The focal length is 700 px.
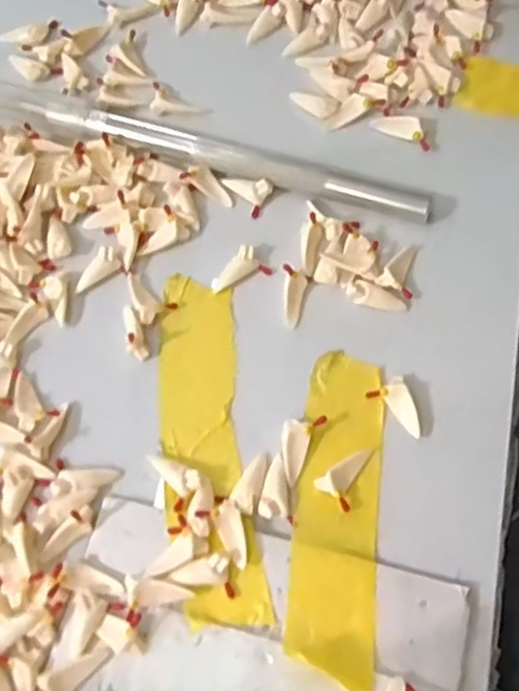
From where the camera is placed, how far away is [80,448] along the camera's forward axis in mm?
177

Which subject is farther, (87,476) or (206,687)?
(87,476)

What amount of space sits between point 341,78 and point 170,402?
0.372 feet

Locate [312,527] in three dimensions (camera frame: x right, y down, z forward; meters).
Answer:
(0.013, 0.044, 0.166)

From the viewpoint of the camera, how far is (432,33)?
22.6 cm

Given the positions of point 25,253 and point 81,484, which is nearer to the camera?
point 81,484

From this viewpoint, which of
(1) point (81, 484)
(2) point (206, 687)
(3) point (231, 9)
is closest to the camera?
(2) point (206, 687)

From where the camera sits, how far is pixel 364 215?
0.203 metres

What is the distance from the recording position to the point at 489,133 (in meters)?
0.215

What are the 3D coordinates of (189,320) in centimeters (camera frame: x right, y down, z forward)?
(-1.9, -0.7, 19.2)

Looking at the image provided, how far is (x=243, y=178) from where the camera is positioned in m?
0.207

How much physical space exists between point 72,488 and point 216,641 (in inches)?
2.00

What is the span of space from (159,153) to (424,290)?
87mm

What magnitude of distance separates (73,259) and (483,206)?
118 millimetres

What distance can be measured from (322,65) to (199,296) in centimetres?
8.6

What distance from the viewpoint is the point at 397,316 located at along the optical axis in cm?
18.9

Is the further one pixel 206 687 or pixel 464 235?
pixel 464 235

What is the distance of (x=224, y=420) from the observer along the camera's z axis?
0.584ft

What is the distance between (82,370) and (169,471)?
0.039 metres

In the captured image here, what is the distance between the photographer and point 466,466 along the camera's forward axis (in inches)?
6.78

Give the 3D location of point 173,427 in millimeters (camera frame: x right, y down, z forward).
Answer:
(-22, 21, 180)

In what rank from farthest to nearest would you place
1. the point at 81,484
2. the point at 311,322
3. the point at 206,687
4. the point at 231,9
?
the point at 231,9
the point at 311,322
the point at 81,484
the point at 206,687

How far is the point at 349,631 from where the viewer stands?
0.153m
